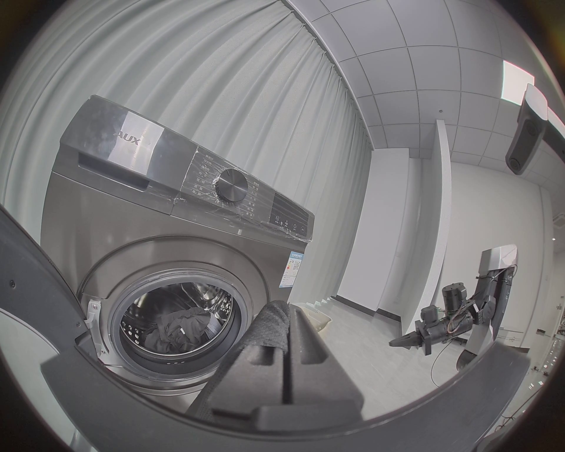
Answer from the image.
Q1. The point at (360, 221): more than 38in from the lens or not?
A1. Yes.

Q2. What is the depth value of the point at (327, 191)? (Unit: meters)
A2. Its depth is about 1.522m.

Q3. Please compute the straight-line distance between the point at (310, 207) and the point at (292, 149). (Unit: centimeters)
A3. It comes to 52.8cm.

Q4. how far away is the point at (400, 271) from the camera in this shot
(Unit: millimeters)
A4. Around 1998mm.

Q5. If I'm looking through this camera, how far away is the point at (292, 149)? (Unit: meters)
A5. It's about 1.108m away.

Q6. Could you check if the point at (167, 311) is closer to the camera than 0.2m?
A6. No.

